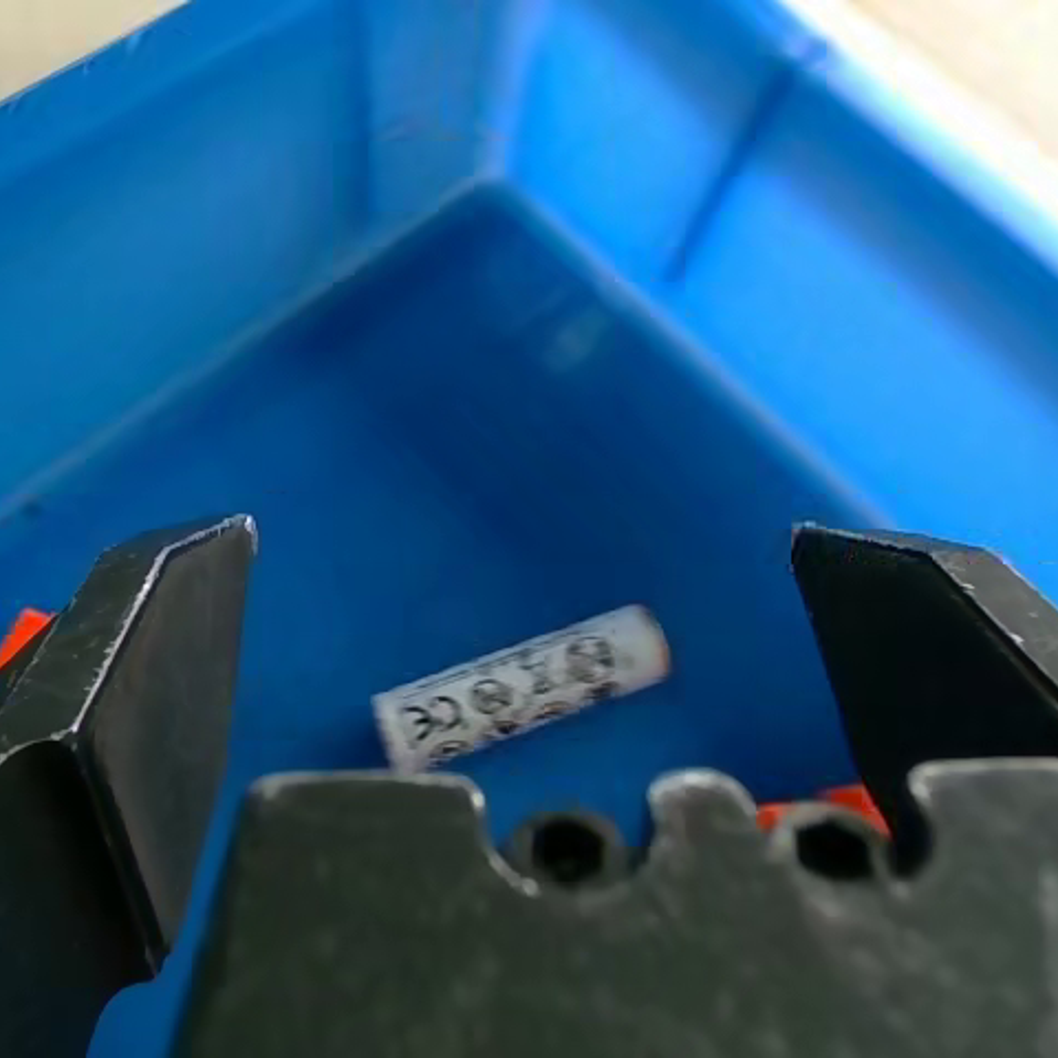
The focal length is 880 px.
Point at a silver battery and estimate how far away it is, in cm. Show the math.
Pixel: (523, 688)
Edge pixels: (381, 739), (663, 638)
Apparent size = sqrt((663 - 381)^2 + (739 - 638)^2) = 300 px
Real size ≈ 6.0 cm
Depth = focal length * real size / apparent size = 880 * 6.0 / 300 = 17.6 cm
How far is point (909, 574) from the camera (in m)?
0.077
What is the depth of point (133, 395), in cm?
18.0
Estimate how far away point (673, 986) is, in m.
0.042
